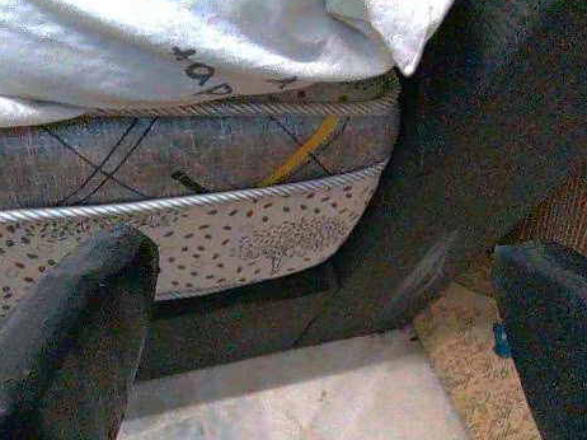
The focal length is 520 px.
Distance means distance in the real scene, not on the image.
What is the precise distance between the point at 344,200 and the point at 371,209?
6.1cm

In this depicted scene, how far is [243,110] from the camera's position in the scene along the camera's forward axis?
0.343 metres

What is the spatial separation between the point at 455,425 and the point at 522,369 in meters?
0.730

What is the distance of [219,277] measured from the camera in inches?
18.99

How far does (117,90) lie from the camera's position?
0.921ft

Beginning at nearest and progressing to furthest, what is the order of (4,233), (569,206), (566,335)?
(566,335), (4,233), (569,206)

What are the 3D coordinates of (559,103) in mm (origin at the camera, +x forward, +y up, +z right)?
(403, 89, 203)

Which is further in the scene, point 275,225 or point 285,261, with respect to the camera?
point 285,261

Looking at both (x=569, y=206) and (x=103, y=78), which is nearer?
(x=103, y=78)

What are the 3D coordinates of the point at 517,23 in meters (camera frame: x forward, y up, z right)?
(0.334, 0.124, 0.142)

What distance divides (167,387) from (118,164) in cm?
41.8

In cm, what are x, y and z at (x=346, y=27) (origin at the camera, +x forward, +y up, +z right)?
(29.5, 10.8, 3.0)

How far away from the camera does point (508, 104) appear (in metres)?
0.384

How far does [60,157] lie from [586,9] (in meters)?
0.329

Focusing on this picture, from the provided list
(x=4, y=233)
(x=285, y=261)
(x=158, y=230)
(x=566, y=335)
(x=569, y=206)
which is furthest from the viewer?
(x=569, y=206)

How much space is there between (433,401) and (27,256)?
0.608 meters

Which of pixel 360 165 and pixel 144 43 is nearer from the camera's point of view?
pixel 144 43

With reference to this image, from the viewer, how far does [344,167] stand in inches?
16.48

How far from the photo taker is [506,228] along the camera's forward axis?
23.54 inches

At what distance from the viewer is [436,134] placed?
41.2 cm

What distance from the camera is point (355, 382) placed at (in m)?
0.739

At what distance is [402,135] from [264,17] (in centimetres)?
20.4

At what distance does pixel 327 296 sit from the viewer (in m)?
0.608
